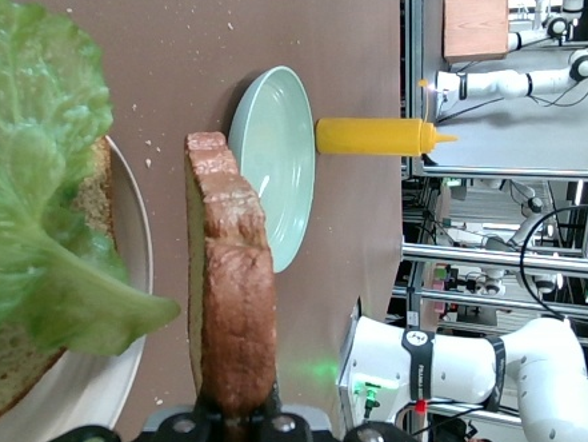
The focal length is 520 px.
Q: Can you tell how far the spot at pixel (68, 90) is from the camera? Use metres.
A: It's about 0.181 metres away.
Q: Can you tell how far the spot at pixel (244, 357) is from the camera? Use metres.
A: It's about 0.124 metres away.
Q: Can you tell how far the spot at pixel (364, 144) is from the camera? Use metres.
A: It's about 0.671 metres away.
